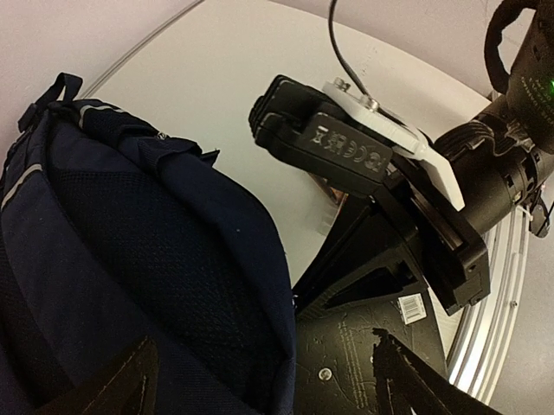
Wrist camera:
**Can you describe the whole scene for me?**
A dark navy backpack with mesh padding and straps lies on the left of a pale tabletop. On the right is a black mechanical device with a white bracket and a cable, next to a flat black panel with a barcode sticker. The pale floor shows beyond the curved edge of the table.

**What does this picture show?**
It shows a navy backpack on a light table beside some black robotic-looking equipment.

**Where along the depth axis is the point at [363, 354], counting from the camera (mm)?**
Around 293 mm.

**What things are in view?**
I can see a dark blue backpack, a black device with a white bracket, a cable, a flat black panel with a barcode sticker, and a pale table.

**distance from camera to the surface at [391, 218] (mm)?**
Around 128 mm.

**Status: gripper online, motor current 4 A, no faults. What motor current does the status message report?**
The reported motor current is 4 A.

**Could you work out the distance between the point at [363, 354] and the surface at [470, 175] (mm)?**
Around 254 mm.

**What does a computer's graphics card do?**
It processes and produces the images that are shown on the screen.

